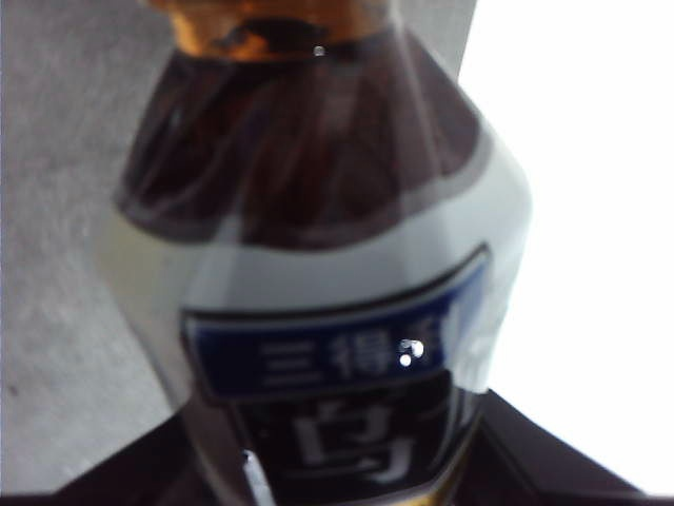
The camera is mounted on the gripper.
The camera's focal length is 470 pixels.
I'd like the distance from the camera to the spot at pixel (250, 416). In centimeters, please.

8.8

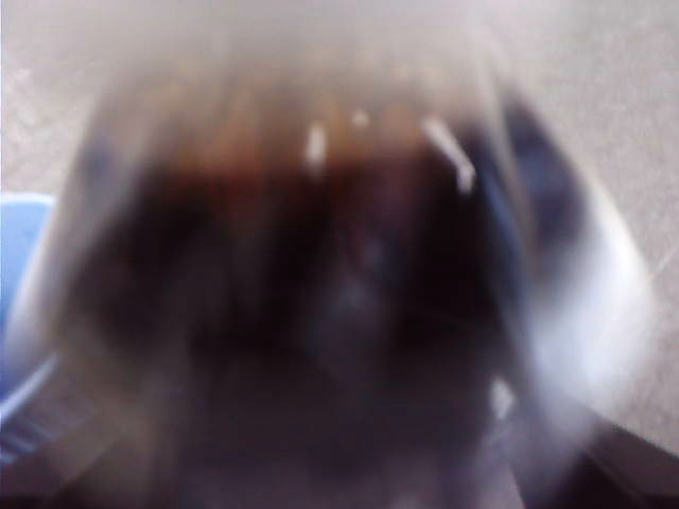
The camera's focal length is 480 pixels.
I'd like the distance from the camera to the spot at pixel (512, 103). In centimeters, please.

35.9

